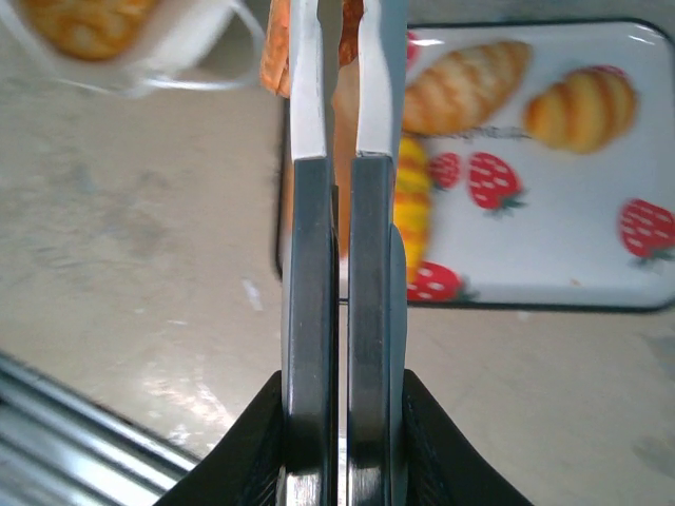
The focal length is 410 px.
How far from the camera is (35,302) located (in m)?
0.402

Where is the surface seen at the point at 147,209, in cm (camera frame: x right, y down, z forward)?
(-18.8, -4.1, 40.6)

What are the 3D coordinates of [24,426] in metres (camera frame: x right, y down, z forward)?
(-0.295, 0.166, 0.385)

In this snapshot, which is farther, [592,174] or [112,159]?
[112,159]

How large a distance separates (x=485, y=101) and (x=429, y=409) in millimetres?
338

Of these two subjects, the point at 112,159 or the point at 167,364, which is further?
the point at 112,159

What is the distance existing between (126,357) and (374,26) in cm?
39.4

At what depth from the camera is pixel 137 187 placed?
410 millimetres

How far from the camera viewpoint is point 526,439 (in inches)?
13.51

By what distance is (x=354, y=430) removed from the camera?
0.229 feet

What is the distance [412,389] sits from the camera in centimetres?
7.7

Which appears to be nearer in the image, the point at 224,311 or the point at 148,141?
the point at 224,311

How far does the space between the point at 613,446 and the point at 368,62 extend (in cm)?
39.1

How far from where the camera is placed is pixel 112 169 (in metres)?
0.415

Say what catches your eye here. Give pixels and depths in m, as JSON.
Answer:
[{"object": "tray", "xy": [559, 254], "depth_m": 0.361}]

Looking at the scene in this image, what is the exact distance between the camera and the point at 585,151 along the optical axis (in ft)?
1.214

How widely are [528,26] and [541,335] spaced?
0.938 ft

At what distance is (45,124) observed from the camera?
43.0 centimetres
